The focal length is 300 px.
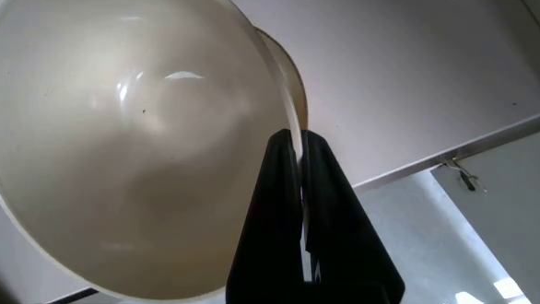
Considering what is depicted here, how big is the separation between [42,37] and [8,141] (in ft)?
0.177

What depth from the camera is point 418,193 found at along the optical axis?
535mm

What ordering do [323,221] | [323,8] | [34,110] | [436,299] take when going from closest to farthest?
1. [323,221]
2. [34,110]
3. [323,8]
4. [436,299]

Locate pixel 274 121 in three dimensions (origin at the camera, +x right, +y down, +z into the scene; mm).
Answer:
(2, -15, 149)

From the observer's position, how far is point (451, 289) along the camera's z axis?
0.504 m

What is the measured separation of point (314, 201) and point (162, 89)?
126 millimetres

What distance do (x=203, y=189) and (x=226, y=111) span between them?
4.7 cm

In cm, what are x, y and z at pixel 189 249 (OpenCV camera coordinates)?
(-4.4, 5.3, 16.6)

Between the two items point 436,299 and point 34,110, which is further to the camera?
point 436,299

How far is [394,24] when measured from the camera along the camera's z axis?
19.6 cm

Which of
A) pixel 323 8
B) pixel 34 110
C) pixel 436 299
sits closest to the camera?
pixel 34 110

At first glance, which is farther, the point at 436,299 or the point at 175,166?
the point at 436,299

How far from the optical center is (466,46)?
0.178m

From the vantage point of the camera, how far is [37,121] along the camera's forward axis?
0.157 metres

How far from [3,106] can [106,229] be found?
78 mm

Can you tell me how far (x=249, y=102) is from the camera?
6.32 inches

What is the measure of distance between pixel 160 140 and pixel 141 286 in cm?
7.9

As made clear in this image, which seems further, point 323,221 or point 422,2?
point 422,2

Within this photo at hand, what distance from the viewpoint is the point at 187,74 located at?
173 mm

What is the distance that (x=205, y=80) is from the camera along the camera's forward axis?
0.561 ft

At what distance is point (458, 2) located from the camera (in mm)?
180

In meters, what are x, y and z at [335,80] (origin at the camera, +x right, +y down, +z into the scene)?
(0.044, -0.048, 0.203)

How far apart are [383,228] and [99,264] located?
1.626ft
